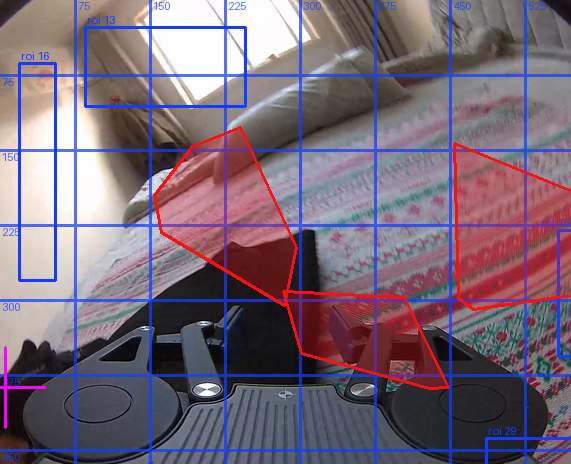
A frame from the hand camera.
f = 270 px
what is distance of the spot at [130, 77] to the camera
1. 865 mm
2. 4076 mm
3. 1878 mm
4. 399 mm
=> 3. 1878 mm
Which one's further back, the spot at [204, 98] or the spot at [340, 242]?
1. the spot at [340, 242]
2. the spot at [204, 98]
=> 2. the spot at [204, 98]
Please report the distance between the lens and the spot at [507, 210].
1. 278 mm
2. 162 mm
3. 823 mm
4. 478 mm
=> 2. 162 mm
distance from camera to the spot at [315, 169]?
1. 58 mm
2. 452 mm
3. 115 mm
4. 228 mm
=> 2. 452 mm
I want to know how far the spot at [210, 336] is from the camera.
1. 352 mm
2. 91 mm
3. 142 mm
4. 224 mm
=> 2. 91 mm
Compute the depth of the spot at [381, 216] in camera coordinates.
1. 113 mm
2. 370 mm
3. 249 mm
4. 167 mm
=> 3. 249 mm
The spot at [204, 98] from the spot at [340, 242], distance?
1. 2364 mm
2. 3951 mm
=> 1. 2364 mm
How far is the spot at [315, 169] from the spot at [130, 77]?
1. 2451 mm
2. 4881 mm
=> 1. 2451 mm
